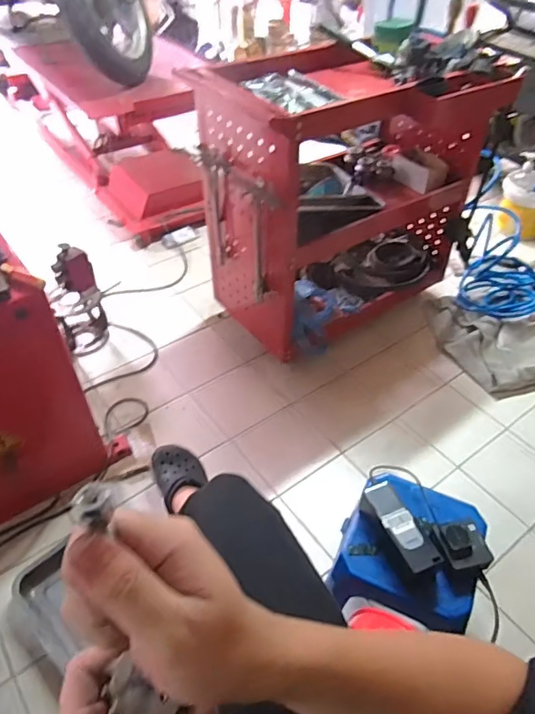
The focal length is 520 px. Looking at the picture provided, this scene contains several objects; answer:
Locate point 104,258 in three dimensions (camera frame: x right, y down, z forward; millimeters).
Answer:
(-654, -394, 2095)

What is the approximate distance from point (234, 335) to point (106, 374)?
17.71 inches

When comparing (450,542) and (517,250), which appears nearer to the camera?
(450,542)

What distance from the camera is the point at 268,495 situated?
47.29 inches

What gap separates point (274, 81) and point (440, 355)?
2.949 ft

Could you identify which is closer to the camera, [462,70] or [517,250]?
[462,70]

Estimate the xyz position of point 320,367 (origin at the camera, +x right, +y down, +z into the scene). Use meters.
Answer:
(0.167, 0.033, 1.617)

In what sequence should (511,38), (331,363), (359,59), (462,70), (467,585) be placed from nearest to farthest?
(467,585)
(462,70)
(359,59)
(331,363)
(511,38)

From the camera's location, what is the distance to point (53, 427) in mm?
1156

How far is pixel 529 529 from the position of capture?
46.23 inches

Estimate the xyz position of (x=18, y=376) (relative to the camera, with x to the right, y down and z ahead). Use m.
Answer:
(-0.530, 0.042, 1.106)

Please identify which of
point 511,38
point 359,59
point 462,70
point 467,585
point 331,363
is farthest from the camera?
point 511,38

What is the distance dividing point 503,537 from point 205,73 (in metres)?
1.22

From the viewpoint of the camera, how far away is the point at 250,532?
0.57 metres

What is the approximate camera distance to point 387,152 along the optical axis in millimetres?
1645

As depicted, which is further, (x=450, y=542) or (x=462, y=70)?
(x=462, y=70)

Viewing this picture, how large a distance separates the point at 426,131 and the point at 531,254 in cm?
78.9

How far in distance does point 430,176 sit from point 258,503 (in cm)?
126.9

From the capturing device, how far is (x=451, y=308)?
5.587ft

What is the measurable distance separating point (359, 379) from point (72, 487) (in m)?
0.85

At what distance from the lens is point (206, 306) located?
175.0 cm

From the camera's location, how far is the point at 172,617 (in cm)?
20.7

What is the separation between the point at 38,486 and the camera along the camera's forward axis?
1.15 meters
